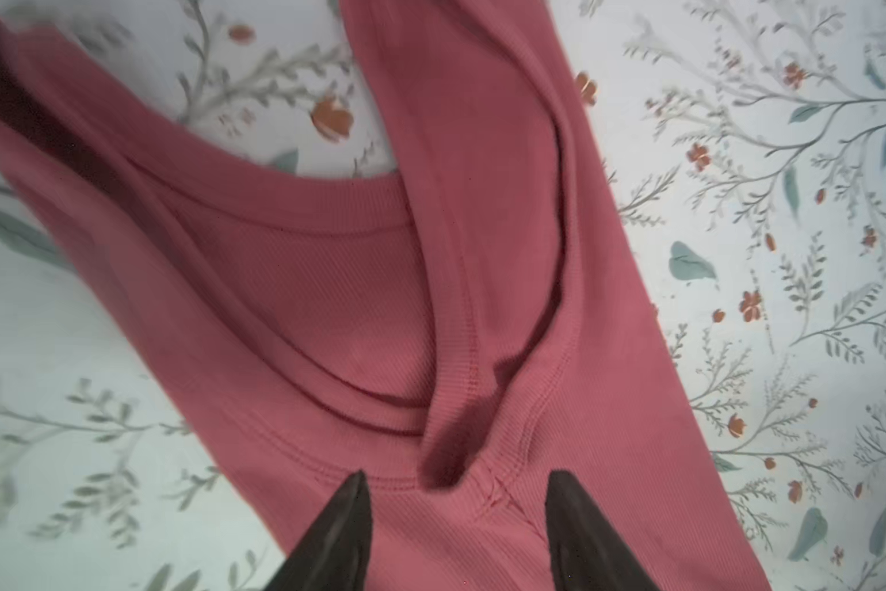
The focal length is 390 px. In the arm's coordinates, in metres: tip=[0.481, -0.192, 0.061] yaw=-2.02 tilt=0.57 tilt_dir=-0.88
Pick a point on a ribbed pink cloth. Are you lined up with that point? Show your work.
Ribbed pink cloth: at (410, 325)
Spot straight below the gripper: (422, 420)
Gap right in the picture ≈ -0.004 m
Gap up in the picture ≈ 0.034 m
Picture right, in the arm's axes = (cos(yaw), sin(yaw)) = (cos(-2.02), sin(-2.02)) = (-0.434, -0.901)
Picture up, in the arm's axes = (-sin(yaw), cos(yaw)) = (0.901, -0.434)
Move = gap right · picture right + gap up · picture up = -0.004 · (-0.434, -0.901) + 0.034 · (0.901, -0.434) = (0.032, -0.011) m
Goal = tip + move = (0.481, -0.192) + (0.032, -0.011) = (0.513, -0.203) m
Length of the move = √(0.032² + (-0.011)²) = 0.034 m
Lined up (within 0.02 m)? 0.034 ≥ 0.02, so no
